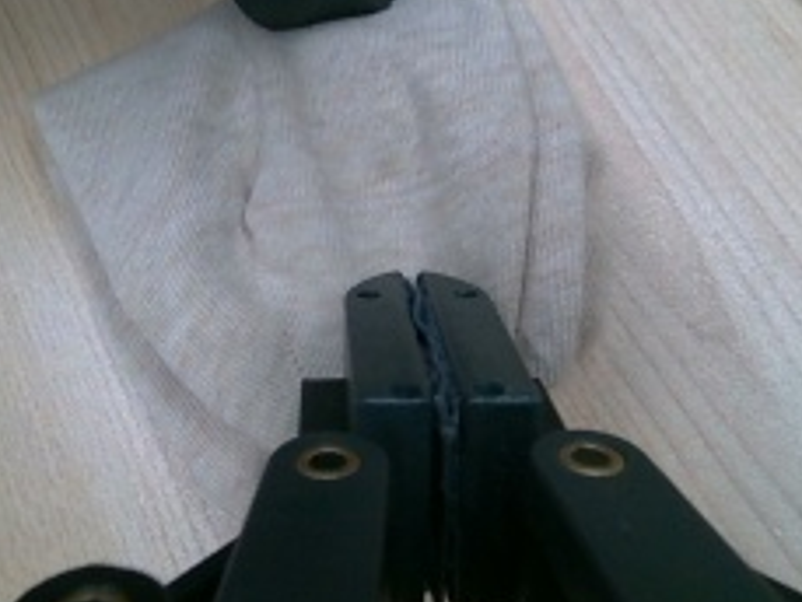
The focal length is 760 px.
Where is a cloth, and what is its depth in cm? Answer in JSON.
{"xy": [306, 159], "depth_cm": 13.4}
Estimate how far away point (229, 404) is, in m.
0.127
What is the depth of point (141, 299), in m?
0.135
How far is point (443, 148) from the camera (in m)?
0.117
